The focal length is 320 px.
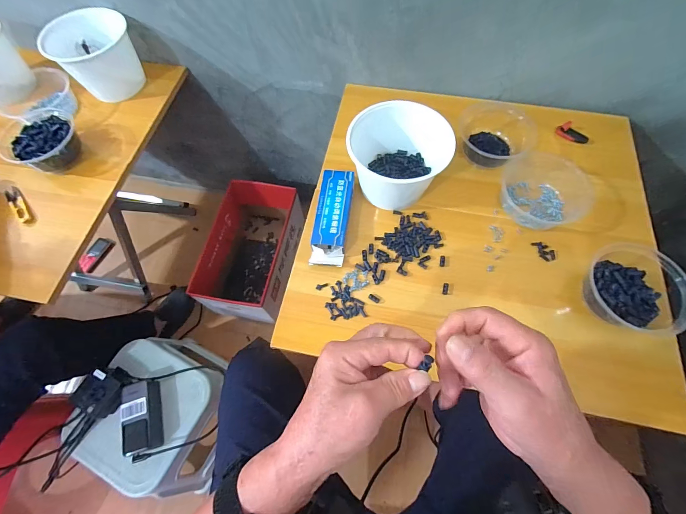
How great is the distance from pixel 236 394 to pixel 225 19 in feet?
2.36

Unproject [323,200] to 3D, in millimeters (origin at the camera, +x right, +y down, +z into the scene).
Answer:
(-34, -99, 562)

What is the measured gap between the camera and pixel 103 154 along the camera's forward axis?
66.5 centimetres

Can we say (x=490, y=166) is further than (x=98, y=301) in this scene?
No

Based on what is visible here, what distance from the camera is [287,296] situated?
52.2 centimetres

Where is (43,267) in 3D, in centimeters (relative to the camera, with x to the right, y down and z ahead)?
(-53.2, 1.9, 56.8)

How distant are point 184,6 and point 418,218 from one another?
0.64m

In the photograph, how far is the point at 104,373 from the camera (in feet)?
2.27

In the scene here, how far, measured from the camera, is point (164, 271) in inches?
45.21

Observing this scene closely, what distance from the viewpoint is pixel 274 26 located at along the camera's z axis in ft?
2.09

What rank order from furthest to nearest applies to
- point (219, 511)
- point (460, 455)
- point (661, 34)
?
point (661, 34), point (460, 455), point (219, 511)

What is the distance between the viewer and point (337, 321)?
0.51 meters

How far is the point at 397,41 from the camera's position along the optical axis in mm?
612

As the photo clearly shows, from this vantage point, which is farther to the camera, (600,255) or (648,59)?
(648,59)

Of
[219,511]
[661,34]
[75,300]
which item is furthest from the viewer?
[75,300]

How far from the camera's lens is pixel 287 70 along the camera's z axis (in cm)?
71.5

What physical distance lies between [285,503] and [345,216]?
0.41m

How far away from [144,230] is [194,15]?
2.679ft

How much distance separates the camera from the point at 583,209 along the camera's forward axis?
1.765 ft

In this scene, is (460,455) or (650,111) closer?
(460,455)

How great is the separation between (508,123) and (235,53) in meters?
0.60

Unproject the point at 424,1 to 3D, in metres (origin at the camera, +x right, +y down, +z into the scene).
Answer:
(0.142, -0.445, 0.558)

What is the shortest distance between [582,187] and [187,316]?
42.32 inches
